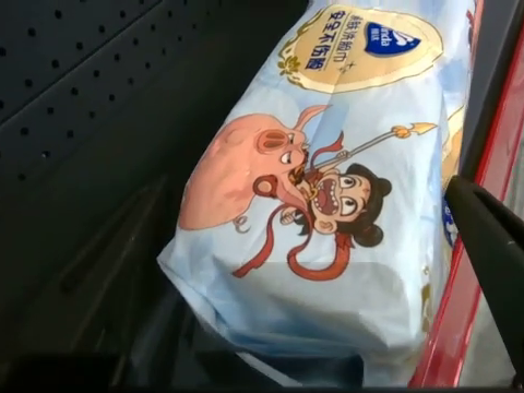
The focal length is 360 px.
In the actual world, the spot at (209,73) is how far from the spot at (125,84) (centimeters)? Tell me briefly.

approx 8.6cm

Check whether the distance from the camera to the spot at (102,23) exceeds 43cm. True or false?

false

Can you tell if the spot at (488,149) is closer to the camera than the spot at (63,115)? True or false?

true

Is the spot at (212,21) further back in the scene than the spot at (125,84)? True or false?

true

How far does the camera sit from the spot at (106,89) (centimeters)? Tell me briefly.

Its depth is about 33.2cm.

how far away is the spot at (209,73) from the camera in this shot
[centimeters] Tell me briefly.

Depth: 38.4cm.

distance from the spot at (63,115) to the spot at (488,149) (centimeters)? Tell me briefly.

Close to 32.4cm.

